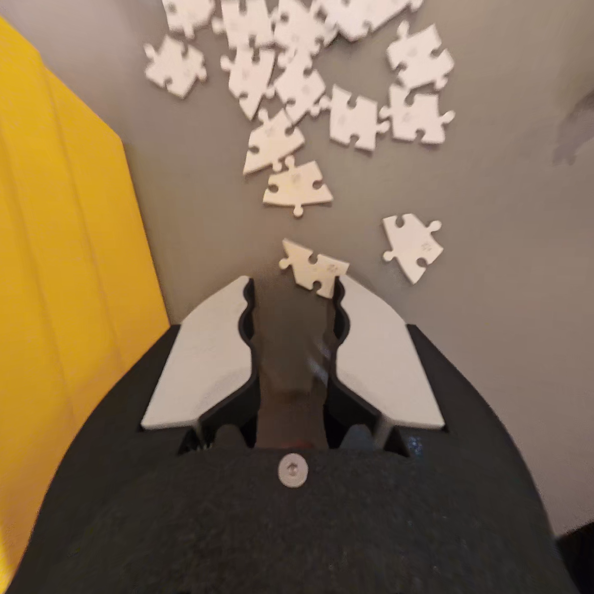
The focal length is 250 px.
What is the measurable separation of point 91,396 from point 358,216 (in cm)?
14.7

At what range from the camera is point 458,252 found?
142 millimetres

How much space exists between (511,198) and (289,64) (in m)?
0.148

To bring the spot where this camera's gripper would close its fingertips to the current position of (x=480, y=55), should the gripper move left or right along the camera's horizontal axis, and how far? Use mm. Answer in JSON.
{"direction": "right", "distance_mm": 104}

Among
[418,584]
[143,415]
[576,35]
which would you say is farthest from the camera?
[576,35]

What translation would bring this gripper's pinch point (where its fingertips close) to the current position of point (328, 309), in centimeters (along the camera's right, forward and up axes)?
(2.0, 0.6, -1.7)

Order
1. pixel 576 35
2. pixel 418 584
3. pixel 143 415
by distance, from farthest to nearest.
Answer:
pixel 576 35 > pixel 143 415 > pixel 418 584

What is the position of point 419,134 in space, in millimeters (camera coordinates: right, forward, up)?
(70, 142, 93)

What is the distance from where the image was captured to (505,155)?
13.9 cm

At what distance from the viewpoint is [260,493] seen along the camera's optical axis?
4.6cm

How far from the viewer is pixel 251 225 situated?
15.1 centimetres

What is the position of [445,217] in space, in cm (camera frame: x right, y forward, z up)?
(8.5, 14.2, 4.5)

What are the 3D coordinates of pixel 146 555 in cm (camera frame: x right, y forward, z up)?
(-2.4, 3.9, -4.1)

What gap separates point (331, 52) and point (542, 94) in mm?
119

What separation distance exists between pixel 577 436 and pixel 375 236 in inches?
6.28

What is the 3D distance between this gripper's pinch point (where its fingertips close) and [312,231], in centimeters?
3.2

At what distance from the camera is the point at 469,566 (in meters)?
0.038

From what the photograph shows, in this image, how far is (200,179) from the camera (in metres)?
0.153

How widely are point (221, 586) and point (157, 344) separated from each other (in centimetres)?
6.4

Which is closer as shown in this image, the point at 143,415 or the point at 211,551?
the point at 211,551

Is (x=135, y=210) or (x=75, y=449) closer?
(x=75, y=449)

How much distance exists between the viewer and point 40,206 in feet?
0.281

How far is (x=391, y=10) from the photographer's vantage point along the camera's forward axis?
0.139 metres

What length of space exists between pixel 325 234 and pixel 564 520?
0.213 metres

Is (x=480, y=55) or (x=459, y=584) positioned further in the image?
(x=480, y=55)

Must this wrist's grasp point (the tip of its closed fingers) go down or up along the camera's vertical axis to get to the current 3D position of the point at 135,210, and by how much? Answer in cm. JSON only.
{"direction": "up", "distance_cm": 4.2}

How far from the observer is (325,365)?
5.91 inches
